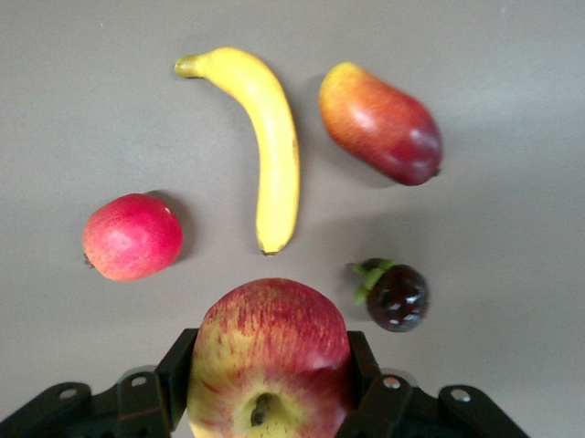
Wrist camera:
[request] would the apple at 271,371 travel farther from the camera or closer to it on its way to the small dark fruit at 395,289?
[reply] farther
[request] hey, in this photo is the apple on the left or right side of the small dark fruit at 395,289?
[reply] left
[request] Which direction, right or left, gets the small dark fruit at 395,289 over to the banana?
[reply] left
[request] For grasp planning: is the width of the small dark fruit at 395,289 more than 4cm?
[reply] yes
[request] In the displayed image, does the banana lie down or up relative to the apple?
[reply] up
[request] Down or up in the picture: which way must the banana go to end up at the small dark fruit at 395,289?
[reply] down
